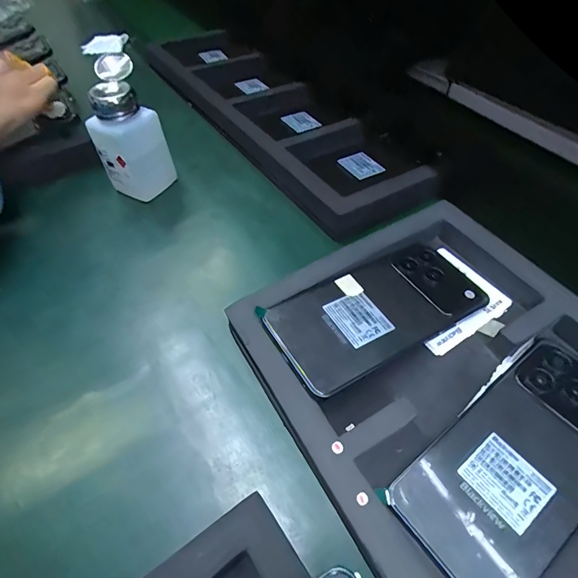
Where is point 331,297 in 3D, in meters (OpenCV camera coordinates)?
(0.031, 0.006, 0.282)

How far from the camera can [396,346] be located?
260 millimetres

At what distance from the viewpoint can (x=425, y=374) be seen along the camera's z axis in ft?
0.870

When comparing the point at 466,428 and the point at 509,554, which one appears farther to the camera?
the point at 466,428

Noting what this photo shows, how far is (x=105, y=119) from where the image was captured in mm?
352

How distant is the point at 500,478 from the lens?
0.218 meters

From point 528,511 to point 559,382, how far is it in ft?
0.276

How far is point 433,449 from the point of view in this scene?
0.757ft

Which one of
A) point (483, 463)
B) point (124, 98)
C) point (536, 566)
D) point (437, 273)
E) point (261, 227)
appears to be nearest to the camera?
point (536, 566)

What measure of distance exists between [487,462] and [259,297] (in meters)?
0.177

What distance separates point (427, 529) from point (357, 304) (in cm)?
14.1

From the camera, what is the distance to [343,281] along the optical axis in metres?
0.293

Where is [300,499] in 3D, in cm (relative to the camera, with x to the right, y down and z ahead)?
(0.7, 12.9, 23.6)

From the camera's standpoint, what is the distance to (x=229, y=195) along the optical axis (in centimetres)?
42.4

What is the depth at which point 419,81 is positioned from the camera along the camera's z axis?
530 millimetres

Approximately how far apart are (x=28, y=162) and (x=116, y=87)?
14.5 centimetres

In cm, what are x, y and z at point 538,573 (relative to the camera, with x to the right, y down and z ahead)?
(12.5, 14.3, 19.2)

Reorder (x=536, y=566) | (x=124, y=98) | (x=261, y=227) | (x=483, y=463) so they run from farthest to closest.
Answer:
(x=261, y=227), (x=124, y=98), (x=483, y=463), (x=536, y=566)

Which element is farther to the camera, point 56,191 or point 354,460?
point 56,191

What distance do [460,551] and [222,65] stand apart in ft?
2.066

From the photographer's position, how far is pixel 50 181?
431 millimetres

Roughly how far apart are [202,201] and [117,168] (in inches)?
3.51

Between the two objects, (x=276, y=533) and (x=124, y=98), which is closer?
(x=276, y=533)
